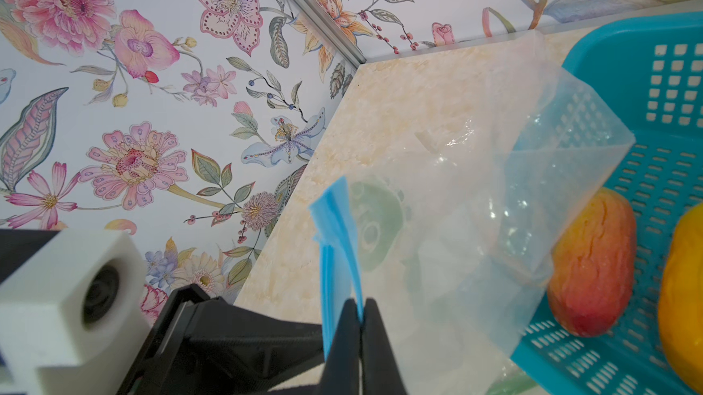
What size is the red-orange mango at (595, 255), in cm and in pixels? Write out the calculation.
True size: about 11.1 cm
Edge pixels: (583, 336), (605, 188)
Size in the image = sqrt((605 - 583)^2 + (336 - 188)^2) = 150 px
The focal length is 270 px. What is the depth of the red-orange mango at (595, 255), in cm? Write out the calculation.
Distance = focal length * true size / size in the image = 270 * 11.1 / 150 = 20.0 cm
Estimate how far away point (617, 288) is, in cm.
19.6
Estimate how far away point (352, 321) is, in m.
0.081
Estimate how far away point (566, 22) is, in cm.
39.2
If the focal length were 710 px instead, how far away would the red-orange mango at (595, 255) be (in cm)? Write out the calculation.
Distance = focal length * true size / size in the image = 710 * 11.1 / 150 = 52.5 cm
